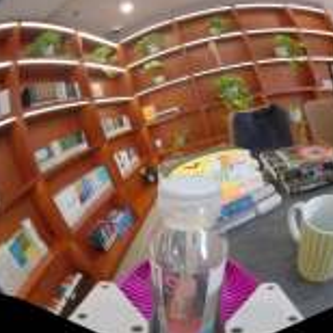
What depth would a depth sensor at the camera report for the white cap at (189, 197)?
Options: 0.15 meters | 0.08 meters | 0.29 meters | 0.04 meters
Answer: 0.08 meters
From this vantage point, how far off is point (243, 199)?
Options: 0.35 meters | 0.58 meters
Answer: 0.35 meters
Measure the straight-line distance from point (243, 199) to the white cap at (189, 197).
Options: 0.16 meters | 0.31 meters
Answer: 0.31 meters
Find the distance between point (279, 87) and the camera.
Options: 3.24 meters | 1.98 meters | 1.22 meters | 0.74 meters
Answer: 1.98 meters
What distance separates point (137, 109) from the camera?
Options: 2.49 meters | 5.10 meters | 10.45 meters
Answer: 2.49 meters
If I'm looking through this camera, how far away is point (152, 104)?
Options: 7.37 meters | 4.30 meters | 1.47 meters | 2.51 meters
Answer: 2.51 meters
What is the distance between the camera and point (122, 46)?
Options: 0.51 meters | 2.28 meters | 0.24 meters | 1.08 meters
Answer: 2.28 meters
